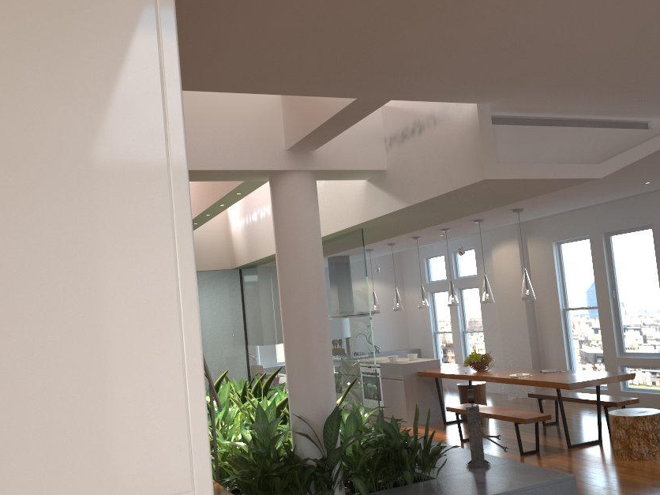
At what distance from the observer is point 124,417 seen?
109 cm

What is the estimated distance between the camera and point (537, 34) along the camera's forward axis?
304 cm

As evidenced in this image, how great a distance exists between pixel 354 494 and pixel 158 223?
4.05 metres

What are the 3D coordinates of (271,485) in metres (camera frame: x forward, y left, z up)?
(4.42, 0.37, -1.51)

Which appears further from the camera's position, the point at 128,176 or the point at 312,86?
the point at 312,86

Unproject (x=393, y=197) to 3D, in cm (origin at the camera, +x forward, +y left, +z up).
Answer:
(496, -45, 35)

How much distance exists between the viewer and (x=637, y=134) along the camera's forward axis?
469cm

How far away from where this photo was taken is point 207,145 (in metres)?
4.52

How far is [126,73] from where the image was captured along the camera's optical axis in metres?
1.16

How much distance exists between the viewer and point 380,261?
46.8ft

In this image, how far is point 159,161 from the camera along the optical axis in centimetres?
116

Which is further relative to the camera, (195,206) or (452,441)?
(452,441)

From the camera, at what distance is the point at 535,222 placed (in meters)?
10.6

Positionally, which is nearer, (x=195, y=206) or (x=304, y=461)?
(x=304, y=461)

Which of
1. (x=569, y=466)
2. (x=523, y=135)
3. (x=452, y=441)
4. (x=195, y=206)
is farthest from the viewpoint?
(x=452, y=441)

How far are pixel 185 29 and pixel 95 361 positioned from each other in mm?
1884

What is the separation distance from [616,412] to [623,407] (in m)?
1.06

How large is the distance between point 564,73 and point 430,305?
1019cm

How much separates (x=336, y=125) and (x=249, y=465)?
229 centimetres

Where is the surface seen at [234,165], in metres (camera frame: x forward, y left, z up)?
(4.58, 0.62, 0.53)

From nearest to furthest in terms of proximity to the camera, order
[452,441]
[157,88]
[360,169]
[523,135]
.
[157,88]
[523,135]
[360,169]
[452,441]

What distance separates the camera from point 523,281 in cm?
751

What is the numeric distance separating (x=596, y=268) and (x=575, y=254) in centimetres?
55
